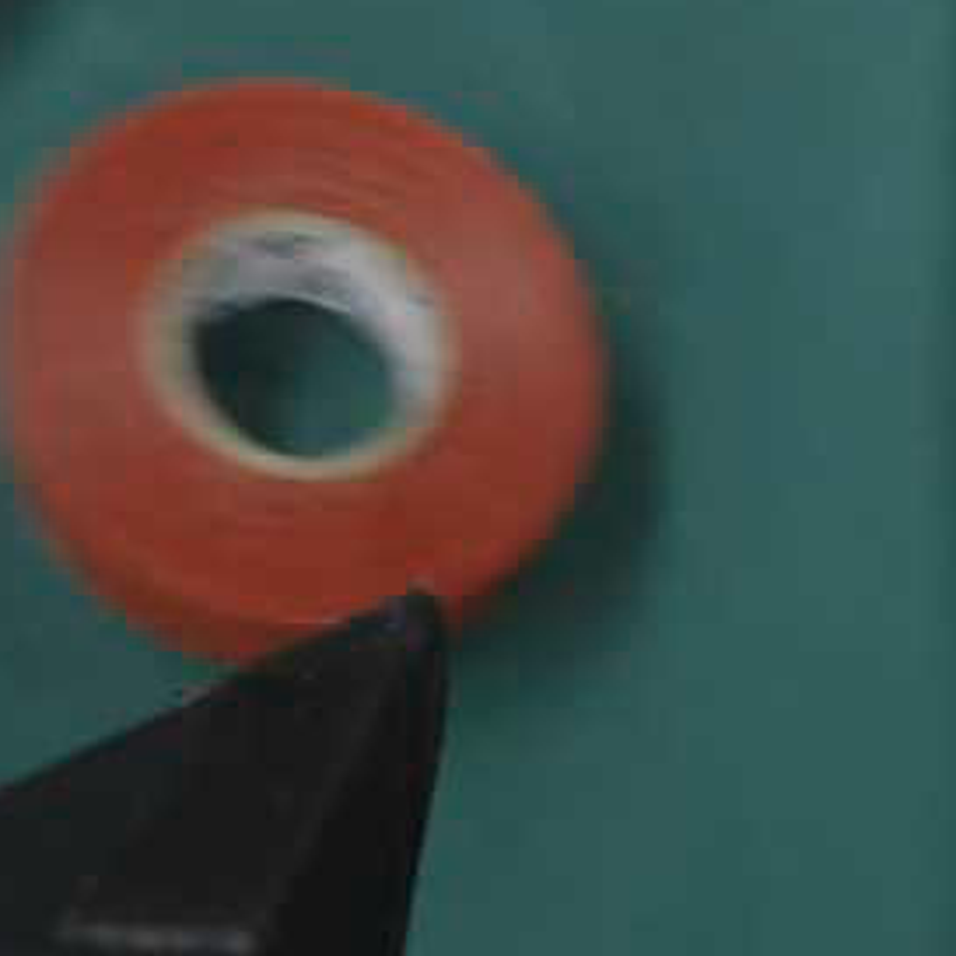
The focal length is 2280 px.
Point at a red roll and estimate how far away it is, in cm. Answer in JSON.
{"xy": [225, 197], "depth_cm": 28.5}
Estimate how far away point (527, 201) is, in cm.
29.2
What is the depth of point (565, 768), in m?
0.285
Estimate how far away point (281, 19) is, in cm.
31.8
